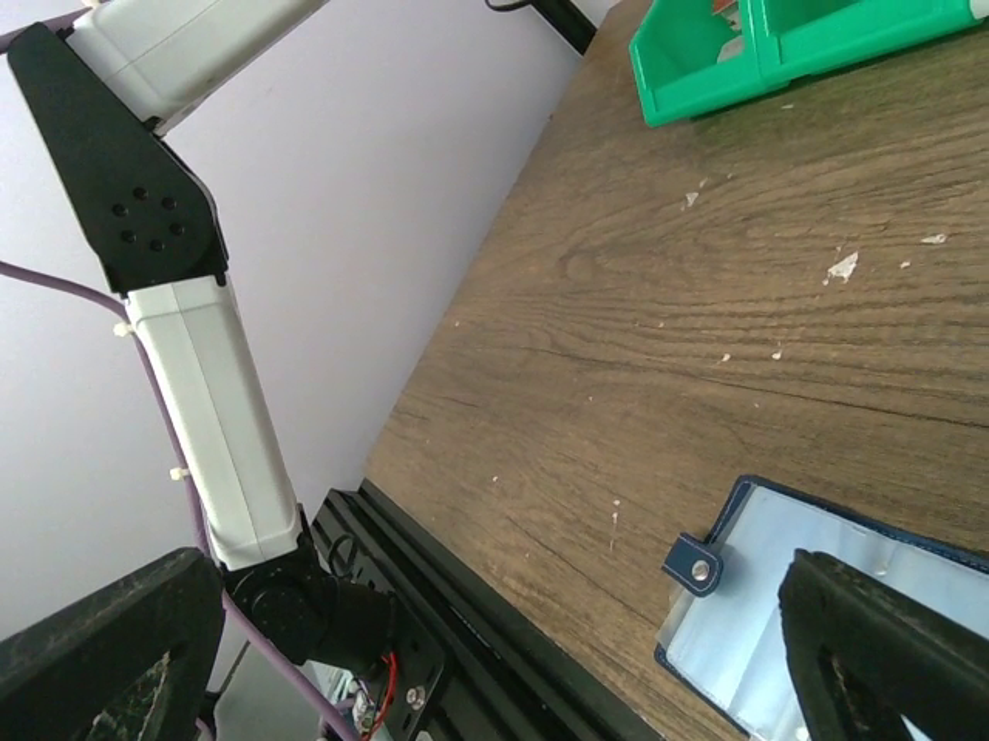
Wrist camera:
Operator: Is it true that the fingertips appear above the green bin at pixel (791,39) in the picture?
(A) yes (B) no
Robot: B
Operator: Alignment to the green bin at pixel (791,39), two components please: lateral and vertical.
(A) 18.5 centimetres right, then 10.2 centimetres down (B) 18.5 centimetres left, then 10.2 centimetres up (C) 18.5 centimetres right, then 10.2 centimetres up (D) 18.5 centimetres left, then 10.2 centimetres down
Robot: C
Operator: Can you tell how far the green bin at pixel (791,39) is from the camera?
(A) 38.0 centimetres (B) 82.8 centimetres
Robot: A
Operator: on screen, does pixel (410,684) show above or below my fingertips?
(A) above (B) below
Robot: B
